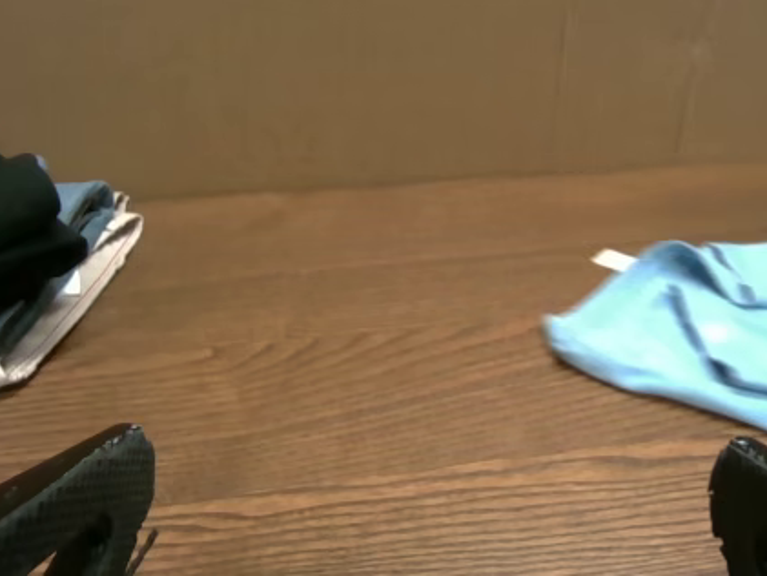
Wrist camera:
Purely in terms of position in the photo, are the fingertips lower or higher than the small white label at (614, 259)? lower
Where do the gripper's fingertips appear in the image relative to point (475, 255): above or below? below
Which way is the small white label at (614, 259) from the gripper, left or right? right
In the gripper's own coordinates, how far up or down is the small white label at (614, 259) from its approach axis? 14.7 cm down
